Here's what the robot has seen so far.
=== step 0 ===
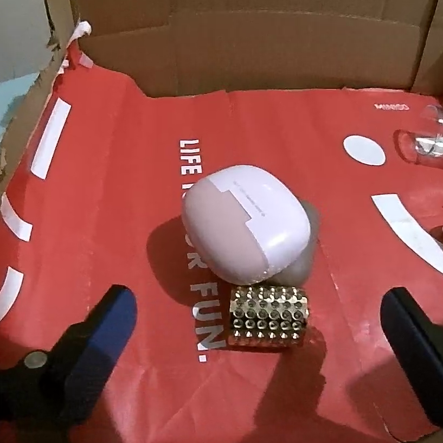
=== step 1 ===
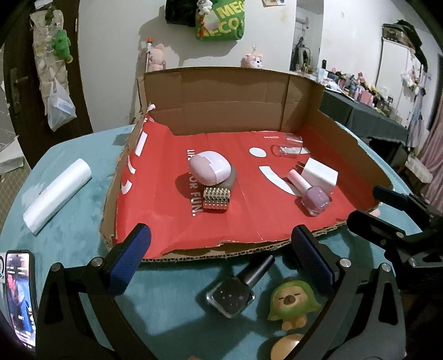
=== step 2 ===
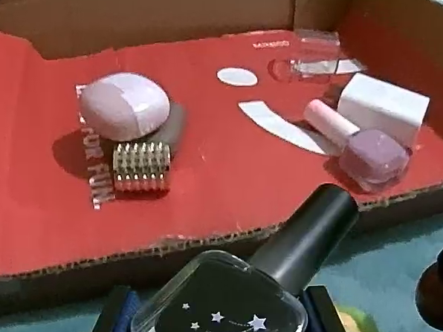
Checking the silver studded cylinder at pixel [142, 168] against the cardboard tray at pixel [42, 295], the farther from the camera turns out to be the silver studded cylinder.
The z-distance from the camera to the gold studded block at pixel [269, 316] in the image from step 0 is 12.2 cm.
